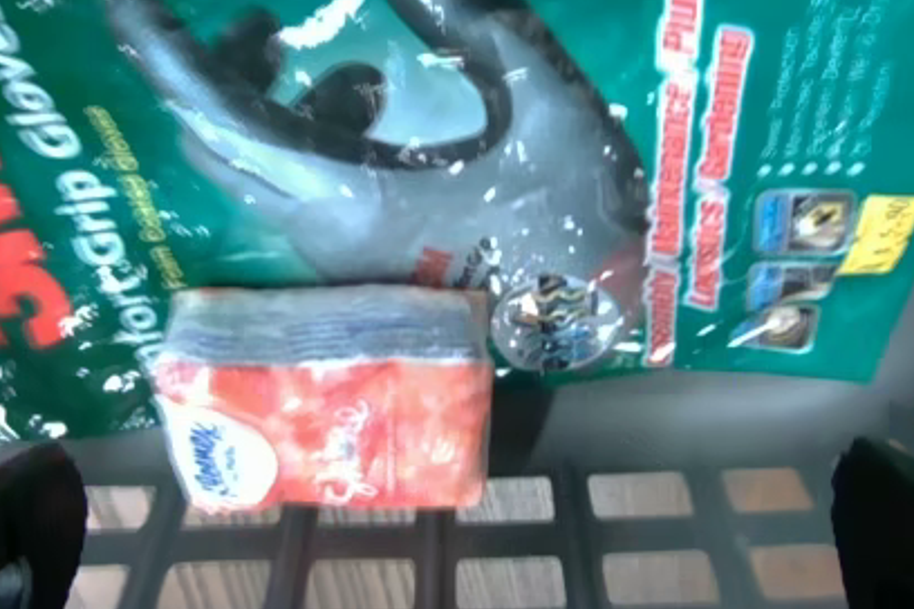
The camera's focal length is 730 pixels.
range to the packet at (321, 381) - 15.8 cm
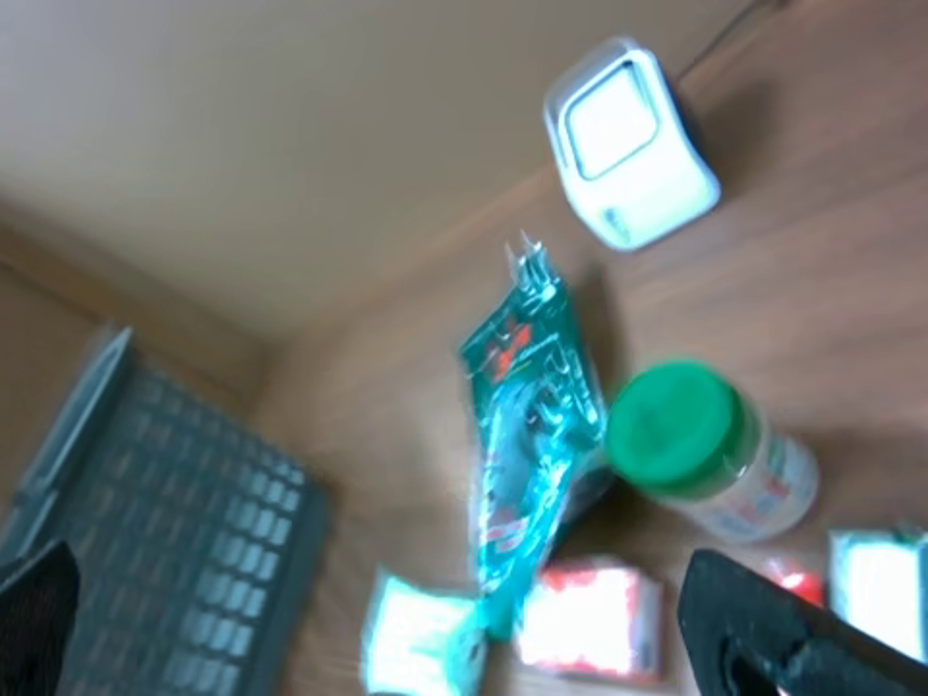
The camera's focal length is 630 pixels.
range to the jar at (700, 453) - 27.4 cm
